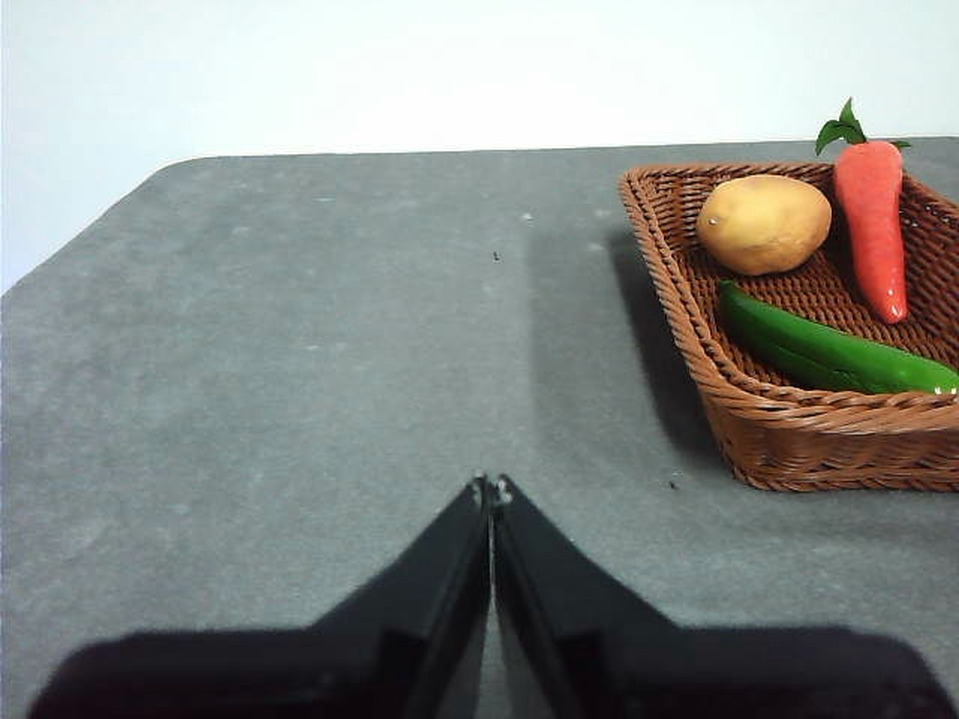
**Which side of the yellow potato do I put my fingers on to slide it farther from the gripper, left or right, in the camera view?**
Left.

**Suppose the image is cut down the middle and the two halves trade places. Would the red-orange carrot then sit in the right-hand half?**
No.

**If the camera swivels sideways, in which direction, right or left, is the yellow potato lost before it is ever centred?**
Left.

